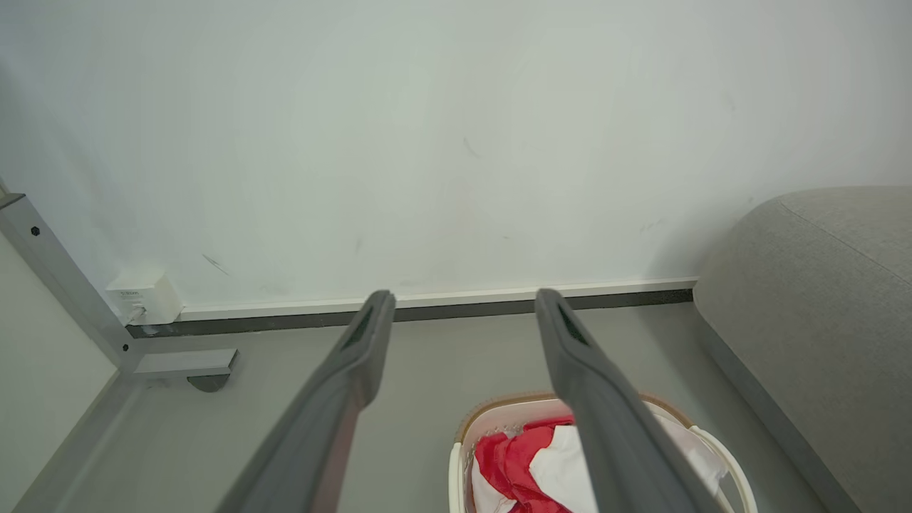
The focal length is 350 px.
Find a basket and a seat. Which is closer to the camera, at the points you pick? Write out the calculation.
Basket: pixel (455, 470), depth ~ 36.1 cm
Seat: pixel (819, 299), depth ~ 41.9 cm
Depths: 36.1 < 41.9
Answer: basket
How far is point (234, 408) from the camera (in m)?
0.602
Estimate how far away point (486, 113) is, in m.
0.531
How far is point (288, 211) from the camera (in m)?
0.600
